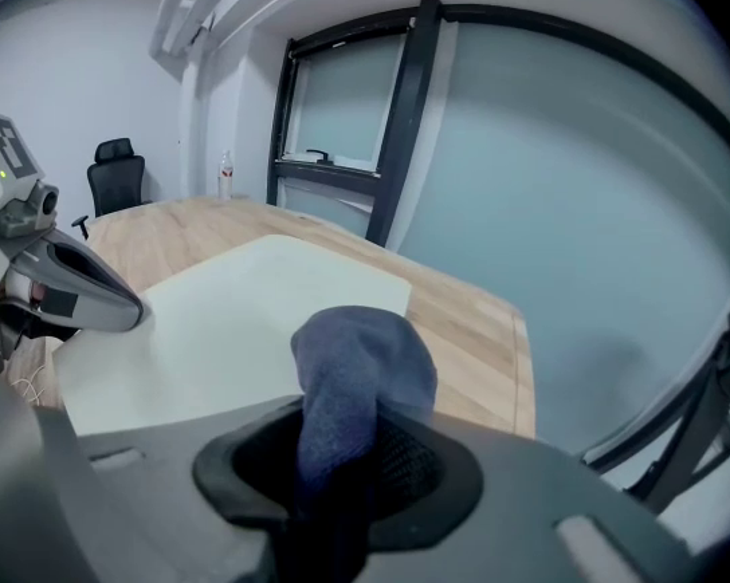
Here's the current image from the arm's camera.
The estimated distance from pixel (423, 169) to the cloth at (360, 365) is 92.3 cm.
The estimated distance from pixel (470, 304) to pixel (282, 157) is 142.7 cm.
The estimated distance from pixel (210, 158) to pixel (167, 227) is 138.2 cm.
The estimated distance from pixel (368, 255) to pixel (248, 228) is 34.3 cm.
